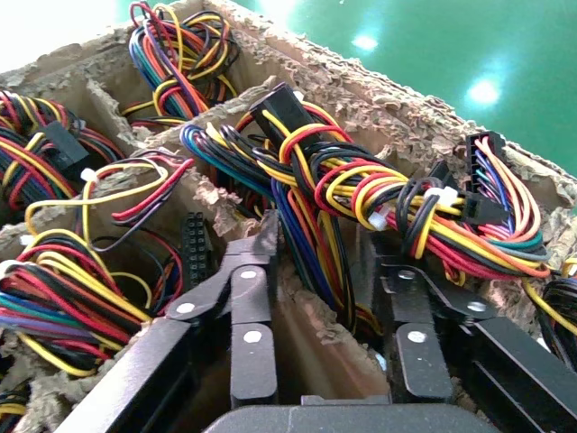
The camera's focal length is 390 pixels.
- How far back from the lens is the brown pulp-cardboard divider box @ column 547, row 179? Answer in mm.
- about 164 mm
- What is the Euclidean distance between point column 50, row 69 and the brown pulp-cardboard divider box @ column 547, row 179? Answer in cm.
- about 26 cm
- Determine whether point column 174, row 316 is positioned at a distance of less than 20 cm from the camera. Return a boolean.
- true
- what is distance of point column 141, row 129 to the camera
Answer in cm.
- about 21 cm
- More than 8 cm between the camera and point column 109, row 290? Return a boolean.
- true
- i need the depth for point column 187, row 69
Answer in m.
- about 0.24 m
